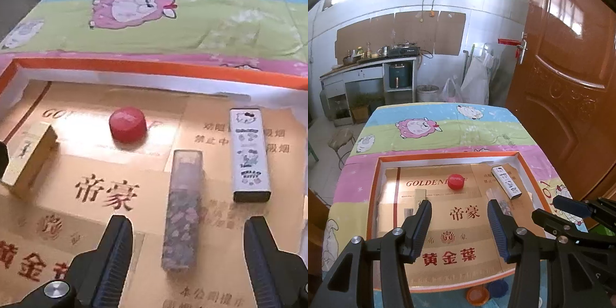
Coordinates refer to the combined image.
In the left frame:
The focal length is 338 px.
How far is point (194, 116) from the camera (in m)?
0.279
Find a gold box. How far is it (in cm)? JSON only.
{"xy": [31, 161], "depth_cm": 24.0}
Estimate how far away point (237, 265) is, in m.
0.200
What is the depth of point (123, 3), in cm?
42.5
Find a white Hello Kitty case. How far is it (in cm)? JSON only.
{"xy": [250, 154], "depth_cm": 23.5}
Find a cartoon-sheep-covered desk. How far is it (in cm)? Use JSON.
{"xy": [224, 20], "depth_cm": 37.2}
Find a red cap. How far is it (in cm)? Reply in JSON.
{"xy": [127, 123], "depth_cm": 26.3}
